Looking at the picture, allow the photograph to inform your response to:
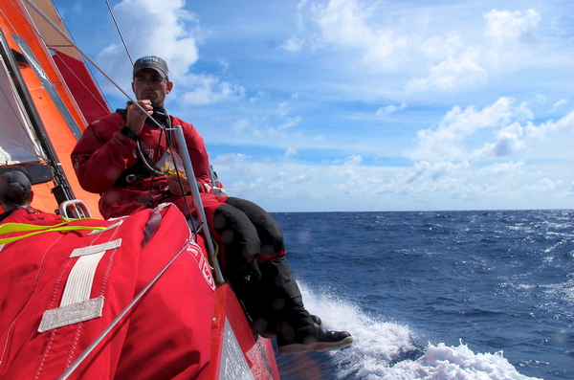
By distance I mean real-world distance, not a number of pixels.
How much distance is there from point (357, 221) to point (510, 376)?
3090 cm

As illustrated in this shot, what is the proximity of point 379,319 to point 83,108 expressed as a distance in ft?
21.4

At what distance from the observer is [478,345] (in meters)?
4.57

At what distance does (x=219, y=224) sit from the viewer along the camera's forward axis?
4.73 feet

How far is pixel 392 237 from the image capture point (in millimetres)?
17672

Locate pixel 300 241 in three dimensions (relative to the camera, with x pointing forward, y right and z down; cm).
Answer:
(1691, 68, 252)

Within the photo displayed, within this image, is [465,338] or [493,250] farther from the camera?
[493,250]

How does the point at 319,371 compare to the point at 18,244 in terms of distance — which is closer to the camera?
the point at 18,244

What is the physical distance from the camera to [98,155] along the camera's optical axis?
4.95 feet

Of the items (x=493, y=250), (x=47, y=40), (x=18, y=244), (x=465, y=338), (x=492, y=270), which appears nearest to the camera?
(x=18, y=244)

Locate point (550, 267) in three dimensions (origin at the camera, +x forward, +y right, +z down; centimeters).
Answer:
(981, 746, 219)

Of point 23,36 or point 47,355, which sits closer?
point 47,355

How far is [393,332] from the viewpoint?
5.01 m

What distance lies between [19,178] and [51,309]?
1865mm

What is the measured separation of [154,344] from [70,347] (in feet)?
0.54

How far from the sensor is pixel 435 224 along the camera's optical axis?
26.7 m

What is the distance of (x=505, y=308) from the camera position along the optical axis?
246 inches

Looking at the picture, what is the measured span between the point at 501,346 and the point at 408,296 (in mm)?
2697

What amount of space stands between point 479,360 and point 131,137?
4309mm

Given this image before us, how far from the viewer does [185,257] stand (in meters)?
1.00

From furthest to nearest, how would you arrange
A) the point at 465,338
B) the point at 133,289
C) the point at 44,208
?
the point at 465,338 > the point at 44,208 > the point at 133,289

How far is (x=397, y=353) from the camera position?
4.28m

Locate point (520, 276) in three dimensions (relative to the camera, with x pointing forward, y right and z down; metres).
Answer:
(8.89, 6.00, 2.21)
